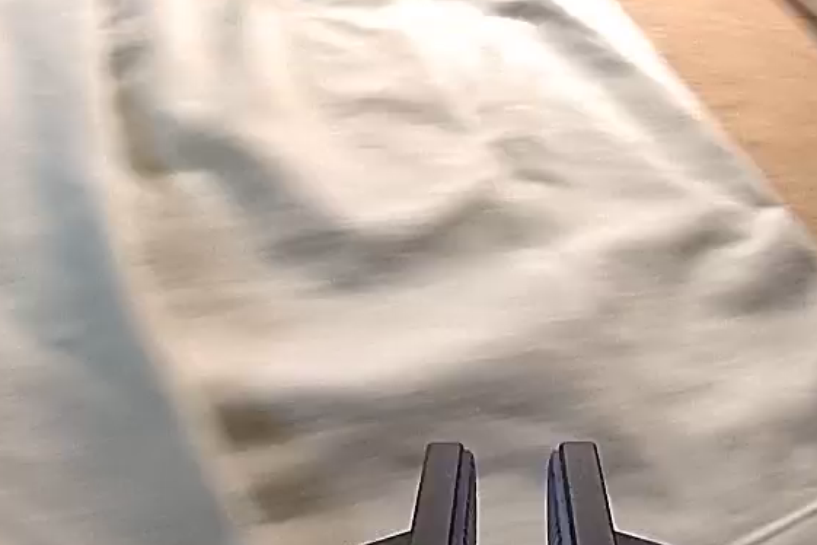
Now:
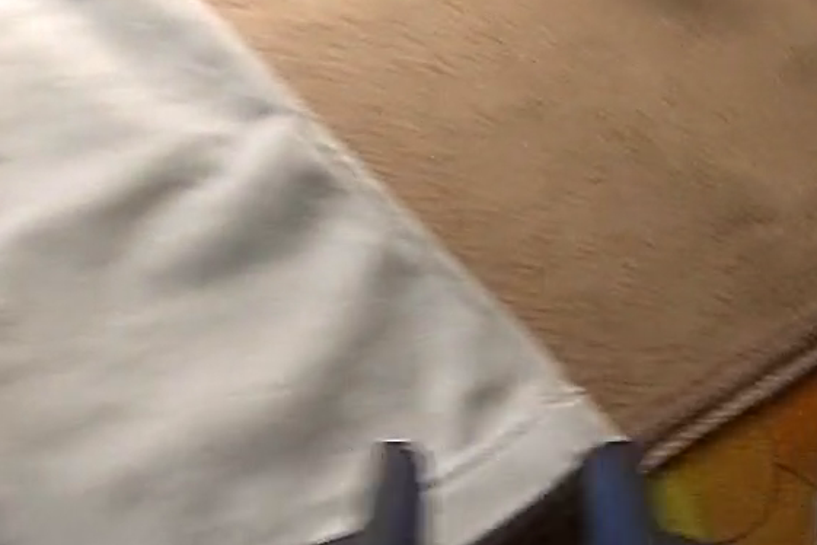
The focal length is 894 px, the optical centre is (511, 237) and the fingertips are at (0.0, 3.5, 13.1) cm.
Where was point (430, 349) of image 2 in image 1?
out of view
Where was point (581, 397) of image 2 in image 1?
out of view
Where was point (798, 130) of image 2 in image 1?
out of view
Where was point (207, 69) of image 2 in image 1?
[715, 158]
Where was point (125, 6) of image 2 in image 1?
[639, 90]
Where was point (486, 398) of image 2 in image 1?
out of view
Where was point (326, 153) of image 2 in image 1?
[809, 242]
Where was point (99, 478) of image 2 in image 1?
[707, 430]
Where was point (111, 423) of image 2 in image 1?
[705, 395]
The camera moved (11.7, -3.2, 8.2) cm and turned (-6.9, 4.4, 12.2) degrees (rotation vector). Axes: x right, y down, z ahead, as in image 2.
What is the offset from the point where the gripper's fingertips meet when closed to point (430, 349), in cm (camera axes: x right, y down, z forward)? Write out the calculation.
Match in image 1: out of view, so can't triangulate
Estimated depth ≈ 18.5 cm
Right of the camera = (x - centre x) · depth / focal length = (430 - 511) · 18.5 / 894 = -1.7 cm
Down from the camera = (y - centre y) · depth / focal length = (349 - 237) · 18.5 / 894 = 2.3 cm
Offset = (right, down, depth) - fingertips = (-1.7, 2.3, 18.5) - (0.0, 3.5, 13.1) = (-1.7, -1.2, 5.4) cm
Is that point where the fingertips would close? no
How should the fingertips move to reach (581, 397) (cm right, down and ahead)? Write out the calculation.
Match in image 1: out of view, so can't triangulate
Estimated depth ≈ 18.3 cm
Right of the camera = (x - centre x) · depth / focal length = (581 - 511) · 18.3 / 894 = 1.4 cm
Down from the camera = (y - centre y) · depth / focal length = (397 - 237) · 18.3 / 894 = 3.3 cm
Offset = (right, down, depth) - fingertips = (1.4, 3.3, 18.3) - (0.0, 3.5, 13.1) = (1.4, -0.2, 5.2) cm
Is that point where the fingertips would close? no
